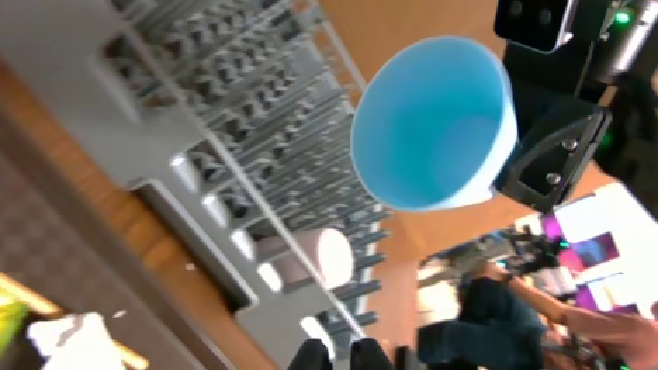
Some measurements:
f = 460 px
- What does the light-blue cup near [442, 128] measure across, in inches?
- 3.0 in
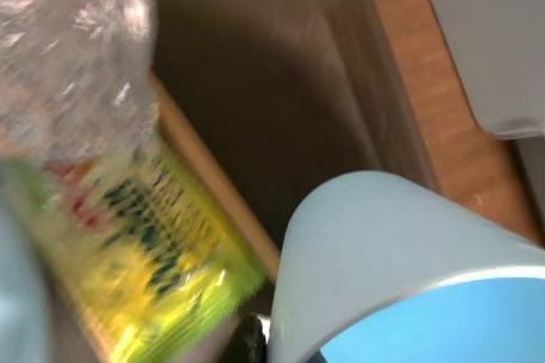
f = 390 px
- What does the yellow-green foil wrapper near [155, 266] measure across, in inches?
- 2.2 in
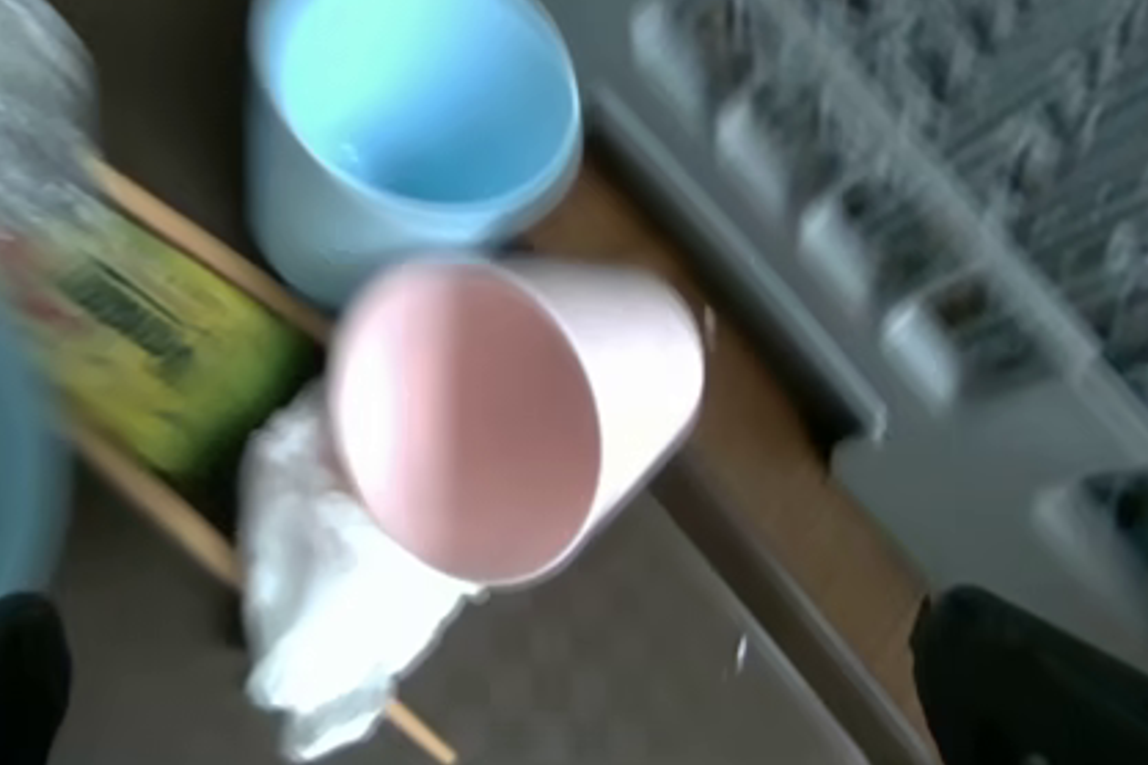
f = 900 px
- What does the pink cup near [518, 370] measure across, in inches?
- 3.4 in
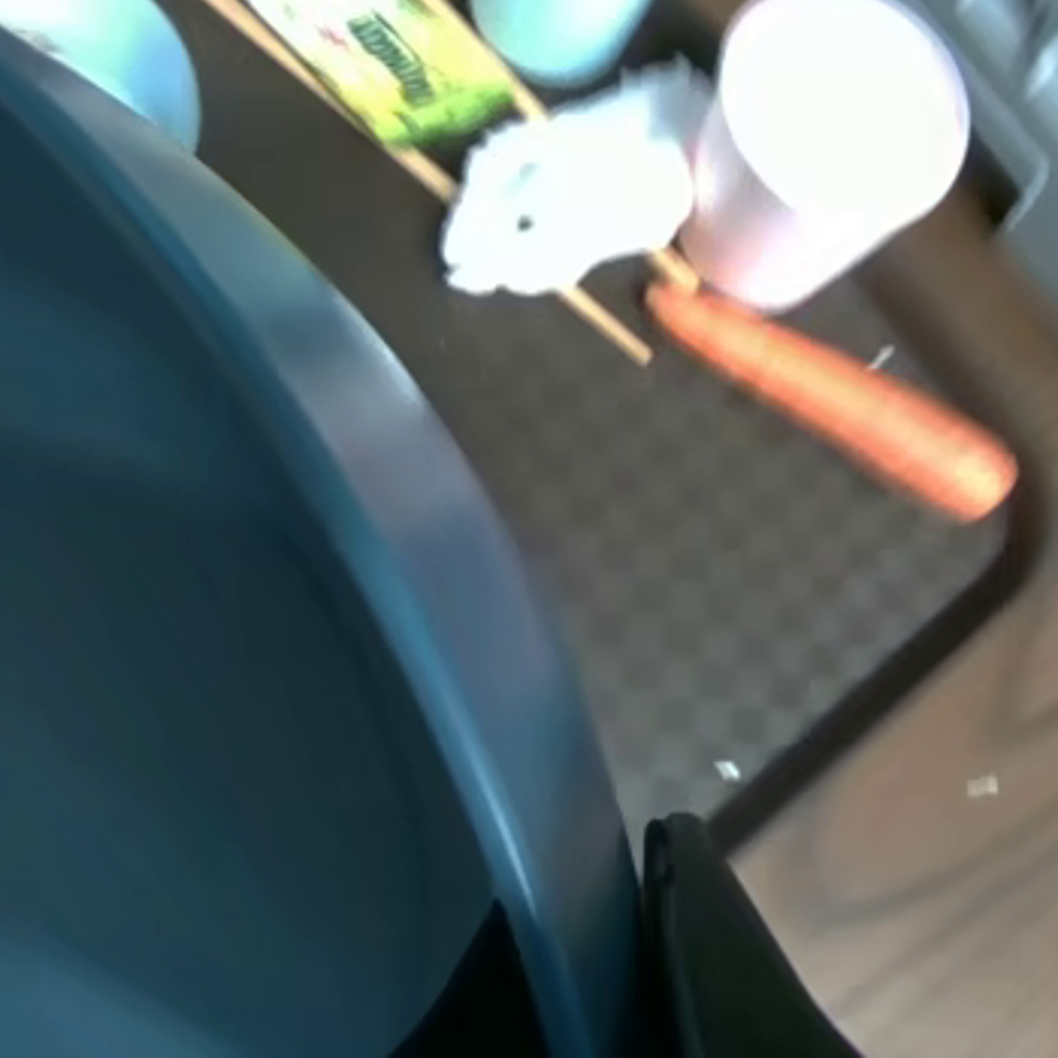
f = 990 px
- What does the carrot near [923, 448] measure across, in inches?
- 1.1 in
